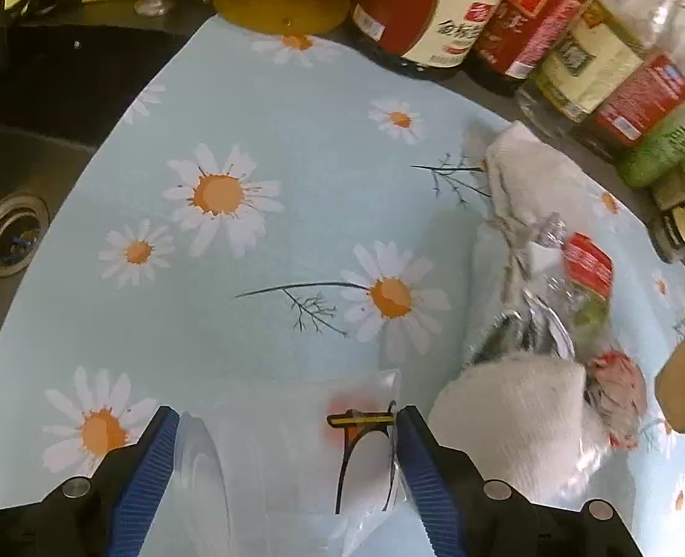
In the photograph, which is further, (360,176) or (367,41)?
(367,41)

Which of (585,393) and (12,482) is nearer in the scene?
(12,482)

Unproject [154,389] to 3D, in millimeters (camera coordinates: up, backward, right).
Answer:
(-49, -153, -84)

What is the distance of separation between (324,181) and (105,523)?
0.637 feet

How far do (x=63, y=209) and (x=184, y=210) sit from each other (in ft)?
0.23

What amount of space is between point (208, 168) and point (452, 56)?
200mm

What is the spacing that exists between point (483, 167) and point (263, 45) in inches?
7.20

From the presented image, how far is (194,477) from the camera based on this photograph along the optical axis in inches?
3.94

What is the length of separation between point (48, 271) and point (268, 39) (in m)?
0.23

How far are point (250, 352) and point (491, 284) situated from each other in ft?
0.39

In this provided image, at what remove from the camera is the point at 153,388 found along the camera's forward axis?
153 millimetres

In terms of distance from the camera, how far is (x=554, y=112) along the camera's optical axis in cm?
27.1

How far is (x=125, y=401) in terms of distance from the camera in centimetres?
14.8

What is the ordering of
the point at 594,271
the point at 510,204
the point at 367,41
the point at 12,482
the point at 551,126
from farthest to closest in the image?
the point at 551,126 → the point at 367,41 → the point at 510,204 → the point at 594,271 → the point at 12,482

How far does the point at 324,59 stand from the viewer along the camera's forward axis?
0.26m

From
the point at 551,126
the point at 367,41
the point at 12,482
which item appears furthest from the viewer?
the point at 551,126

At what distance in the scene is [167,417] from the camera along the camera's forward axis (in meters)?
0.10

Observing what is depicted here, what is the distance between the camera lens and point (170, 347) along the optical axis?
162 mm

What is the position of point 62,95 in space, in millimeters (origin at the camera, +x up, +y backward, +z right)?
(211, -300, -291)

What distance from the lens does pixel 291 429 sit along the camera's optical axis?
4.09 inches

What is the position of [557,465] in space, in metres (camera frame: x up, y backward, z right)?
(-0.070, -0.122, 0.089)

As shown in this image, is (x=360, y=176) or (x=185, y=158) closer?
(x=185, y=158)

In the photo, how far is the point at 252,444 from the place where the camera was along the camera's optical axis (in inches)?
4.01
